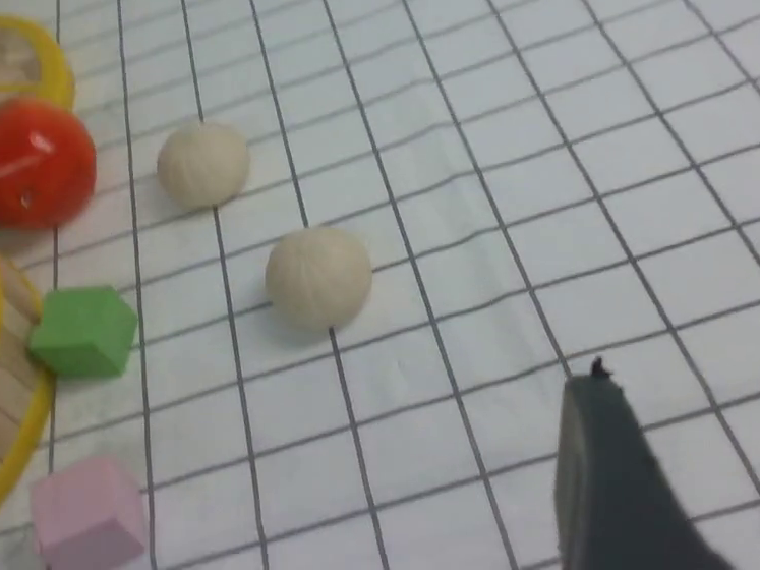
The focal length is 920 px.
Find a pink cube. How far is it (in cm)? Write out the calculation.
Pixel: (89, 510)
Edges: (34, 525), (142, 505)
Size in the image = √((142 - 34)² + (525 - 505)²) = 110 px
True size ≈ 4.5 cm
Depth = focal length × true size / size in the image = 920 × 4.5 / 110 = 37.6 cm
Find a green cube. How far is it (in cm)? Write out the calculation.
Pixel: (79, 342)
Edges: (32, 331), (134, 331)
Size in the image = 134 - 32 = 102 px
True size ≈ 5.0 cm
Depth = focal length × true size / size in the image = 920 × 5.0 / 102 = 45.1 cm
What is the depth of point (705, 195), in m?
0.430
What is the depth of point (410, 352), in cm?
42.4
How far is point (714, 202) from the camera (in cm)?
42.6
